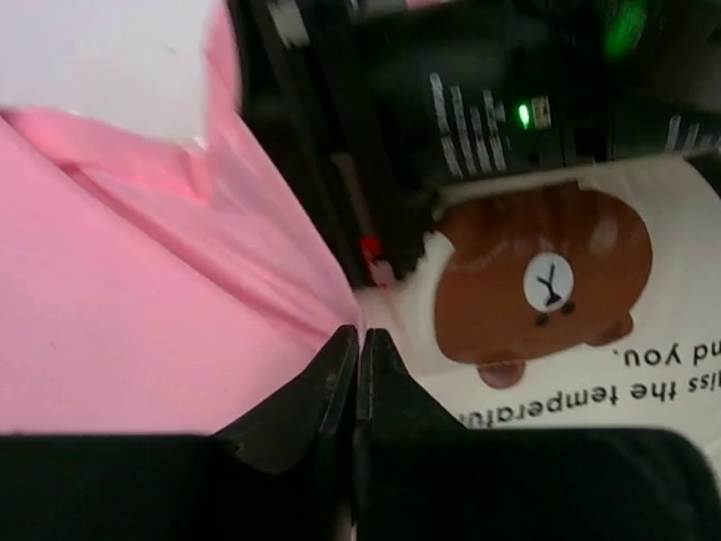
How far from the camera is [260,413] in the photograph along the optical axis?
0.09 m

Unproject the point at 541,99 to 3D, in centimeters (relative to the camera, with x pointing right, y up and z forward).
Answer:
(4.5, 4.2, 14.2)

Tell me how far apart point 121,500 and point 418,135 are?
134 millimetres

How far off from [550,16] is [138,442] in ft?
0.46

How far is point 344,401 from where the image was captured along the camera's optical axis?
3.71 inches

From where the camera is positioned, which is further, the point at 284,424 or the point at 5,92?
the point at 5,92

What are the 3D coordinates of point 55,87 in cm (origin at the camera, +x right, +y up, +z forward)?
(-21.6, 12.9, 41.7)

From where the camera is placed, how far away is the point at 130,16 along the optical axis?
417 millimetres

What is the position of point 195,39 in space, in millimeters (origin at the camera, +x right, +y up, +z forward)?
(-116, 163, 411)

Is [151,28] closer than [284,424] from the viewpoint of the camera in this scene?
No

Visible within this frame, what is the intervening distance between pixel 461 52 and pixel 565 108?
0.097 feet

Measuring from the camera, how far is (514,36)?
141 mm

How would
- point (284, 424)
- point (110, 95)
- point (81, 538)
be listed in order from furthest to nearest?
point (110, 95) → point (284, 424) → point (81, 538)

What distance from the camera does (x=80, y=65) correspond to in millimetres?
417

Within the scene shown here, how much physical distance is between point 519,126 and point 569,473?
12.7cm

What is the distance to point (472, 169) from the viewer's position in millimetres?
155

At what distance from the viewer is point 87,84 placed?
16.31 inches

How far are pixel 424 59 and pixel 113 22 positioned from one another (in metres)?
0.35

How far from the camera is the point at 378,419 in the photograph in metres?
0.09

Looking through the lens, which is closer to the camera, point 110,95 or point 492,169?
point 492,169

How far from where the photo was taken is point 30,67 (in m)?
0.42

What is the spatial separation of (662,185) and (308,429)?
181 millimetres

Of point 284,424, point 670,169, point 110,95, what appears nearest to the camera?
point 284,424
